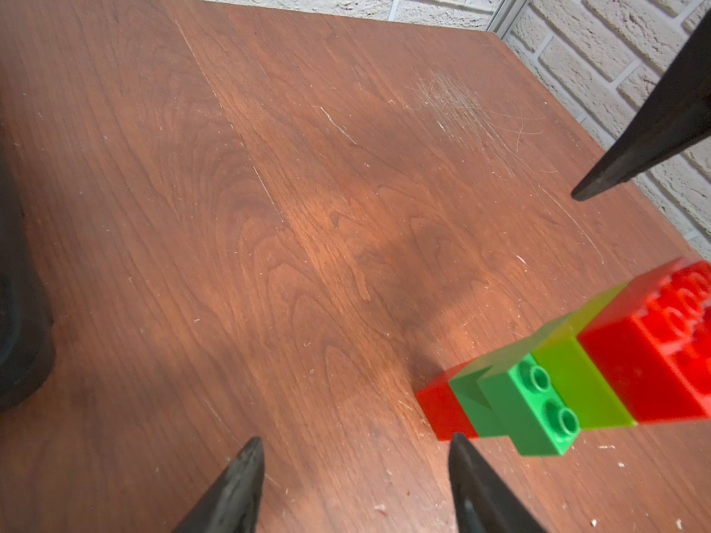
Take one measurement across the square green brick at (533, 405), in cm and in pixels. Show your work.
Physical size ≈ 2.3 cm
Edge pixels: (503, 425), (556, 392)
Size in the image = √((556 - 503)² + (425 - 392)²) = 62 px
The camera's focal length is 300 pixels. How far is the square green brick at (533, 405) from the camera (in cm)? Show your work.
Depth = focal length · physical size / size in the image = 300 · 2.3 / 62 = 11.1 cm
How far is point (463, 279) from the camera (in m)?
0.260
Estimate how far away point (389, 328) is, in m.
0.214
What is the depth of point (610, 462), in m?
0.228
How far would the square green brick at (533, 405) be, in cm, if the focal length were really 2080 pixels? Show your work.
Depth = focal length · physical size / size in the image = 2080 · 2.3 / 62 = 77.2 cm
